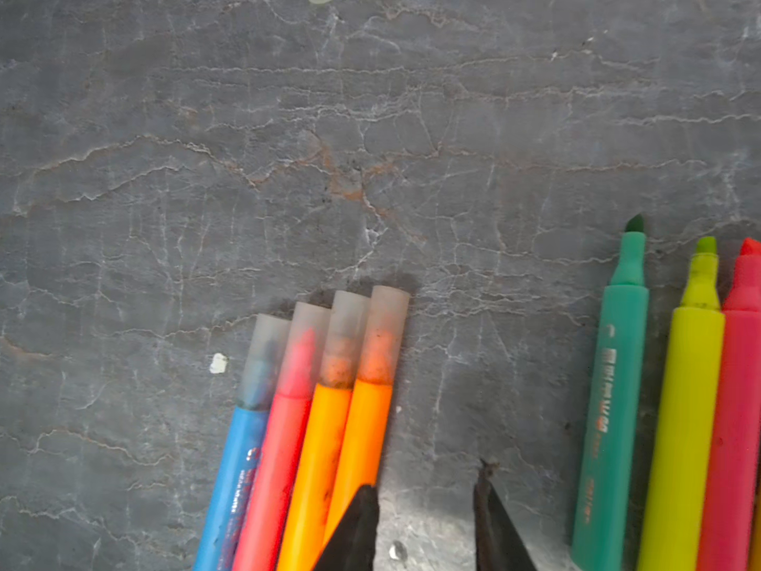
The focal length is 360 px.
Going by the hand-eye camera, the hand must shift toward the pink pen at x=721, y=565 down.
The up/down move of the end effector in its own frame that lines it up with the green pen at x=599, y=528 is 1.1 inches down.
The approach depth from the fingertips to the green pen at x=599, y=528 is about 0.5 inches.
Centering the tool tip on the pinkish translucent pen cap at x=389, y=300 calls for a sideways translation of 0.4 inches to the left.
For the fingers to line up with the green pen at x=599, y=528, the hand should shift 2.4 inches to the right.
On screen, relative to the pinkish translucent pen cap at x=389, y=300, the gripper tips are lower.
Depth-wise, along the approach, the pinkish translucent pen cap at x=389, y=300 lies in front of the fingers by 2.5 inches.
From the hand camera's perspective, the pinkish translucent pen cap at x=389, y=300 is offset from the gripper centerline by 1.0 inches up.
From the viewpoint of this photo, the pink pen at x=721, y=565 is 4.4 inches away.
